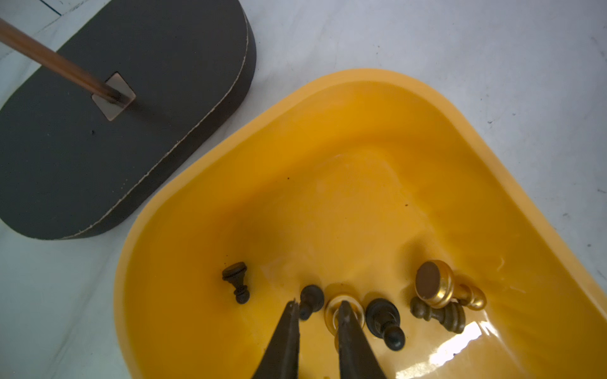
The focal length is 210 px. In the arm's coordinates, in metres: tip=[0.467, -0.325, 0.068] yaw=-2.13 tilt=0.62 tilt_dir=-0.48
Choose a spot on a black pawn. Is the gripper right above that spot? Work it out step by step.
Black pawn: pixel (232, 274)
Going straight down, the gripper lands at: (315, 284)
Error right in the image ≈ -0.051 m
Error up in the image ≈ 0.006 m
Image right, in the arm's axes = (cos(yaw), sin(yaw)) = (cos(-2.13), sin(-2.13)) = (-0.531, -0.848)
Image up, in the arm's axes = (-sin(yaw), cos(yaw)) = (0.848, -0.531)
Move = error right × image right + error up × image up = -0.051 × (-0.531, -0.848) + 0.006 × (0.848, -0.531) = (0.032, 0.040) m
Target = tip + move = (0.467, -0.325) + (0.032, 0.040) = (0.499, -0.285) m
Length of the move = √(0.032² + 0.040²) = 0.051 m
Lined up (within 0.02 m)? 0.051 ≥ 0.02, so no
